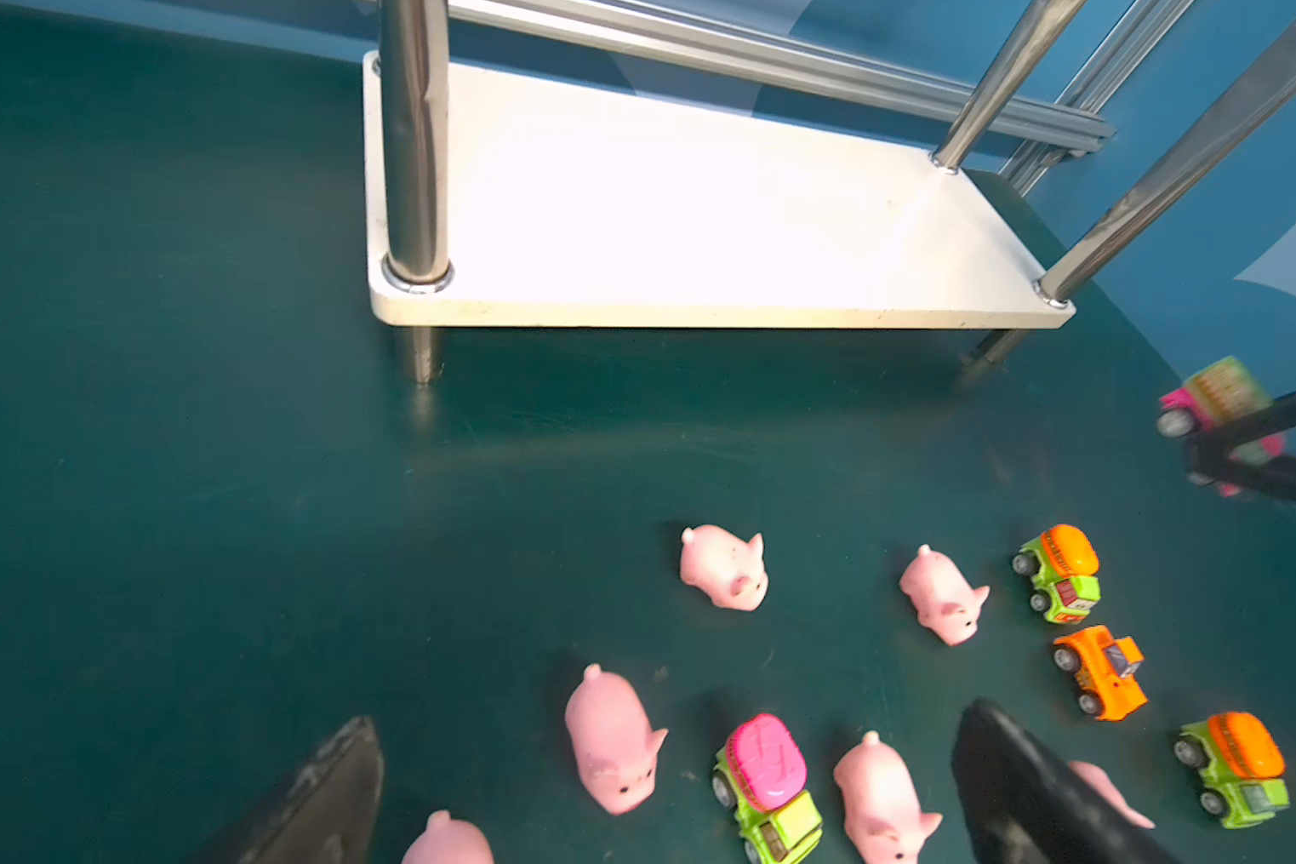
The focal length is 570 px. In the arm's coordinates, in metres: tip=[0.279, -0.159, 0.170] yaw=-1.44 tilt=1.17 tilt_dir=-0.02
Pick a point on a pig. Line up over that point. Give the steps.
Pig: at (614, 741)
Going straight down, the gripper lands at: (517, 835)
Error right in the picture ≈ 0.030 m
Error up in the picture ≈ 0.025 m
Picture right, in the arm's axes = (cos(yaw), sin(yaw)) = (cos(-1.44), sin(-1.44)) = (0.130, -0.991)
Picture up, in the arm's axes = (-sin(yaw), cos(yaw)) = (0.991, 0.130)
Move = error right × picture right + error up × picture up = 0.030 × (0.130, -0.991) + 0.025 × (0.991, 0.130) = (0.029, -0.026) m
Goal = tip + move = (0.279, -0.159) + (0.029, -0.026) = (0.308, -0.185) m
Length of the move = √(0.029² + (-0.026)²) = 0.039 m
Lined up already (within 0.02 m)? 0.039 ≥ 0.02, so no
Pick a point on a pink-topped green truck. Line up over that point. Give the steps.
Pink-topped green truck: at (770, 784)
Going straight down, the gripper lands at: (517, 835)
Error right in the picture ≈ 0.090 m
Error up in the picture ≈ 0.013 m
Picture right, in the arm's axes = (cos(yaw), sin(yaw)) = (cos(-1.44), sin(-1.44)) = (0.130, -0.991)
Picture up, in the arm's axes = (-sin(yaw), cos(yaw)) = (0.991, 0.130)
Move = error right × picture right + error up × picture up = 0.090 × (0.130, -0.991) + 0.013 × (0.991, 0.130) = (0.025, -0.087) m
Goal = tip + move = (0.279, -0.159) + (0.025, -0.087) = (0.304, -0.246) m
Length of the move = √(0.025² + (-0.087)²) = 0.091 m
Lined up already (within 0.02 m)? 0.091 ≥ 0.02, so no
